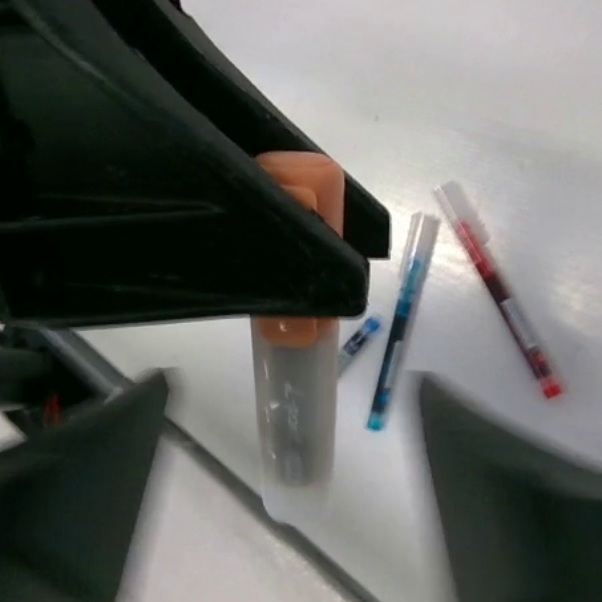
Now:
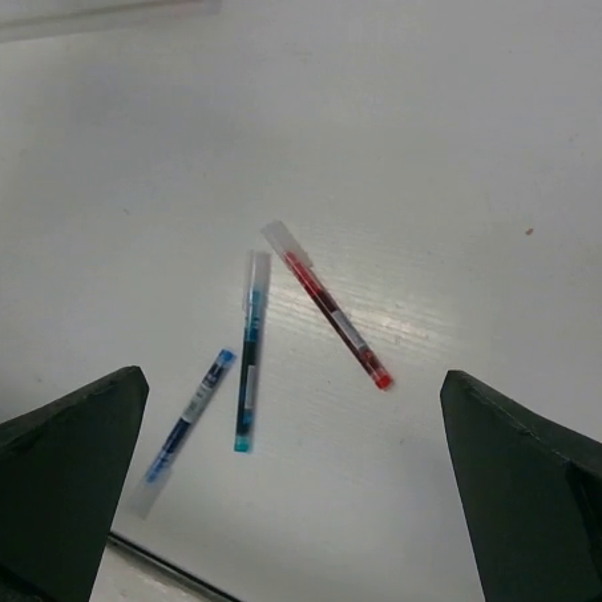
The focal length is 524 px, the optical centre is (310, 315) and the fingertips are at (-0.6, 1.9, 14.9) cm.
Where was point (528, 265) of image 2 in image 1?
out of view
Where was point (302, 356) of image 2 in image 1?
[458, 339]
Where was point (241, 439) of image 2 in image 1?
[375, 416]
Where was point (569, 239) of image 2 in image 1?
out of view
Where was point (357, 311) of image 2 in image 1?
[534, 302]
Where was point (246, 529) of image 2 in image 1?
[365, 508]
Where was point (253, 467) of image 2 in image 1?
[382, 447]
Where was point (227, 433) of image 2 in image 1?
[362, 408]
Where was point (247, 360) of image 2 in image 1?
[395, 336]
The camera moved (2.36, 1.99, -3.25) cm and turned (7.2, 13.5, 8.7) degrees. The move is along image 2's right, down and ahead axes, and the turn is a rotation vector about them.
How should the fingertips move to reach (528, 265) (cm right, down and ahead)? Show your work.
Same point in image 1: out of view, so can't triangulate
Depth by eye ≈ 30.8 cm
Right of the camera = (x − centre x) × depth ÷ focal length = (528 − 310) × 30.8 ÷ 524 = 12.8 cm
Down from the camera = (y − centre y) × depth ÷ focal length = (265 − 315) × 30.8 ÷ 524 = -2.9 cm
From the fingertips = (right, down, depth) − fingertips = (12.8, -2.9, 30.8) − (-0.6, 1.9, 14.9) = (13.4, -4.8, 15.9) cm
Would the fingertips close on that exact spot? no
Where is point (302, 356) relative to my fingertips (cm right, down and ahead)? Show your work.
Same point in image 1: (458, 339)
Lens distortion: small
Corrected for the turn = (458, 339) rotated by (-7.2, -13.5, -8.7) degrees = (339, 391)
Parallax in x = 339 − 302 = 37 px
Pixels from centre = 339 − 310 = 29 px
Depth = (focal length × move right − pixels from centre × move ahead) ÷ parallax = (524 × 2.36 − 29 × (-3.25)) ÷ 37 = (1236.64 − (-94.25)) ÷ 37 = 1330.89 ÷ 37 = 36.0 cm
Right of the camera = (x − centre x) × depth ÷ focal length = (302 − 310) × 36.0 ÷ 524 = -0.5 cm
Down from the camera = (y − centre y) × depth ÷ focal length = (356 − 315) × 36.0 ÷ 524 = 2.8 cm
From the fingertips = (right, down, depth) − fingertips = (-0.5, 2.8, 36.0) − (-0.6, 1.9, 14.9) = (0.1, 0.9, 21.1) cm
Would the fingertips close on that exact spot? no
